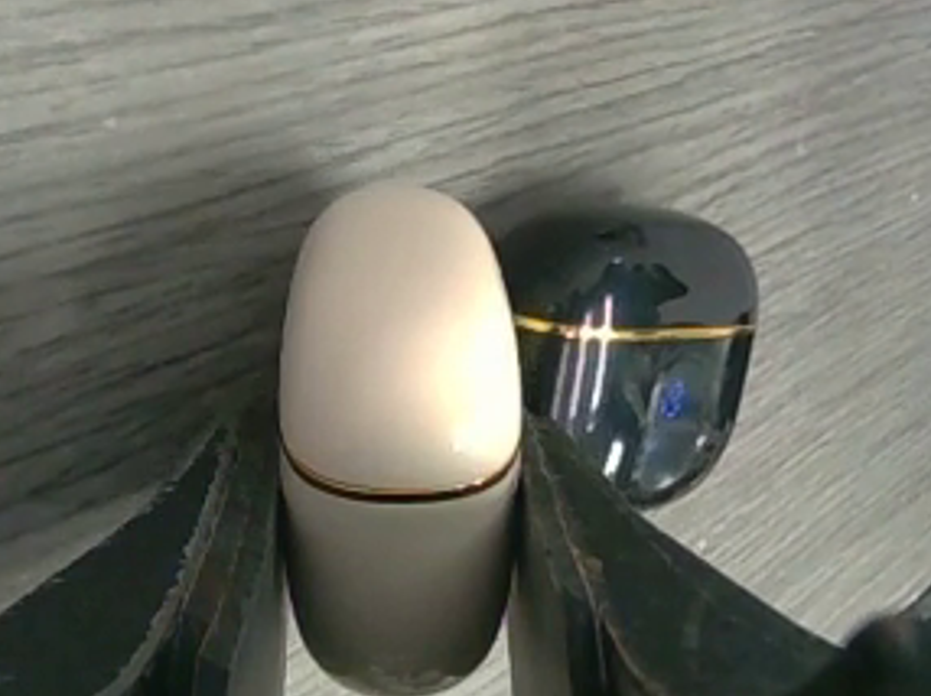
The length of the sharp cream earbud seen at (398, 369) is about 1.9 inches.
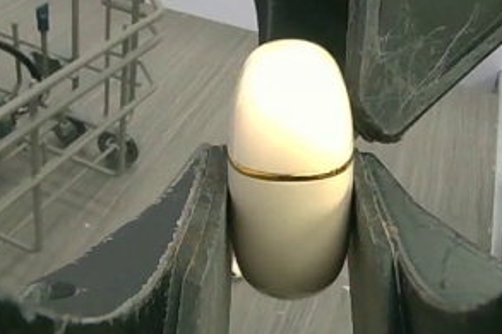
The length of the small cream blob is about 1.9 inches.
